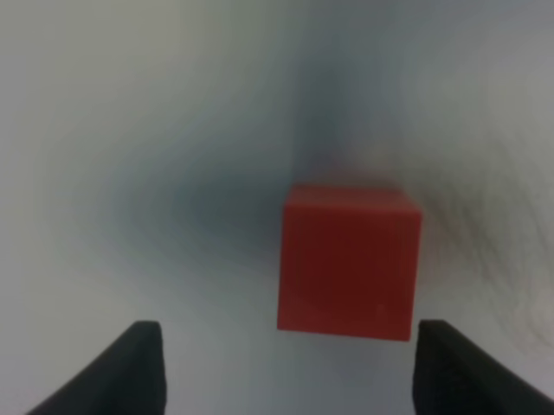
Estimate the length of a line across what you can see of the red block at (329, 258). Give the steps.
True span ≈ 4.1 cm
Edges: (281, 254), (416, 267)
Span in pixels = √((416 - 281)² + (267 - 254)²) = 136 px
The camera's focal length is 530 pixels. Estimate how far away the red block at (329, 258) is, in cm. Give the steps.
Depth = focal length × true span / span in pixels = 530 × 4.1 / 136 = 16.0 cm
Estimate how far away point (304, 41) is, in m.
0.192
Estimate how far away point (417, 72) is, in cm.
19.0
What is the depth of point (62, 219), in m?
0.213
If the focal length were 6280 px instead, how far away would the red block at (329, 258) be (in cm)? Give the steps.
Depth = focal length × true span / span in pixels = 6280 × 4.1 / 136 = 189.3 cm
